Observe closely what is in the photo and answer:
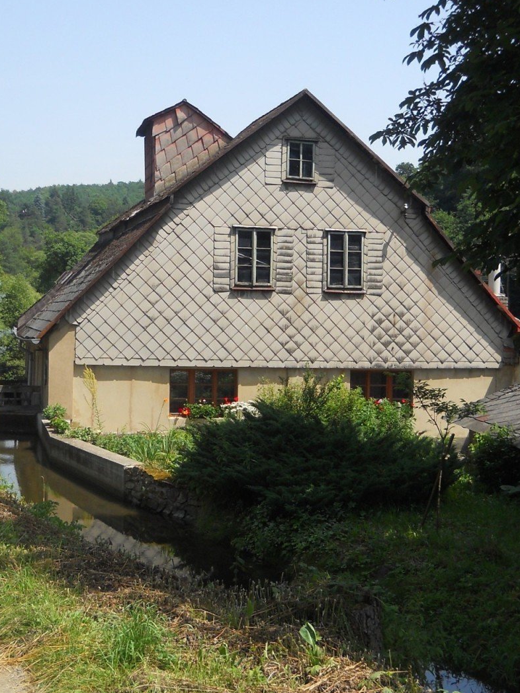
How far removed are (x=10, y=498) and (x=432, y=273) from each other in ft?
51.6

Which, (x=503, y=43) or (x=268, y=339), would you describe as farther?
(x=268, y=339)

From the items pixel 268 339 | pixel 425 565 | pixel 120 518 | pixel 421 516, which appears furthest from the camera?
pixel 268 339

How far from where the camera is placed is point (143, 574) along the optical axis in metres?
8.40

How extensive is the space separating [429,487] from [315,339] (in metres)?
11.4

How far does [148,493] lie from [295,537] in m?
4.45

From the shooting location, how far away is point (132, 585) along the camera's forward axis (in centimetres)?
779

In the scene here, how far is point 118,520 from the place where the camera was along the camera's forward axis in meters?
15.0

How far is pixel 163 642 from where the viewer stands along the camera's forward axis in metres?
6.08

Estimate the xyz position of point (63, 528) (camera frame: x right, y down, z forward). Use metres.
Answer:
(-2.41, 2.23, 10.77)

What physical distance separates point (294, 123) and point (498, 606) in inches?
686

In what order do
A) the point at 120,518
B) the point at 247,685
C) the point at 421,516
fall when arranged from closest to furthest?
the point at 247,685, the point at 421,516, the point at 120,518

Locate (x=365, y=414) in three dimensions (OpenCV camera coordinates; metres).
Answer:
(2.24, 1.45, 19.10)

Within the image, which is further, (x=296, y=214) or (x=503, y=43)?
(x=296, y=214)

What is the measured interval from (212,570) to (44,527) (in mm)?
2709

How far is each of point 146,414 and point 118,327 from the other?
2.35m

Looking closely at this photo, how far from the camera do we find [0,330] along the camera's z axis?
115ft

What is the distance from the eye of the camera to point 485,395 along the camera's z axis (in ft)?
85.4

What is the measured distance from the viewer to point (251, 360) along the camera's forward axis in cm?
2364

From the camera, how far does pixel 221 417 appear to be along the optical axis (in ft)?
62.8

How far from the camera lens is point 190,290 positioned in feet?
75.6

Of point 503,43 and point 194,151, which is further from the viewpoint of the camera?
point 194,151

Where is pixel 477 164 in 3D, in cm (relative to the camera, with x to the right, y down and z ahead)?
(223, -187, 936)
